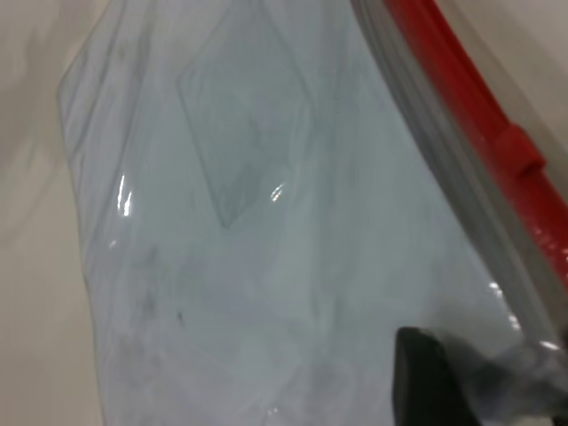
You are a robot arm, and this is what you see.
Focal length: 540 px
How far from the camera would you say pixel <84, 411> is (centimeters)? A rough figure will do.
28 centimeters

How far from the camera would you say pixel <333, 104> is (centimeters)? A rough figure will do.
19 centimeters

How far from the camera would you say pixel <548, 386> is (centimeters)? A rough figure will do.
13 centimeters

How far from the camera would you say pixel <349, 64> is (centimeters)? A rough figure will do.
19 centimeters

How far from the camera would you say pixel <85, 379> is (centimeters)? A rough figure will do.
29 centimeters

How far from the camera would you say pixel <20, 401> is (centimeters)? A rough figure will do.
34 centimeters

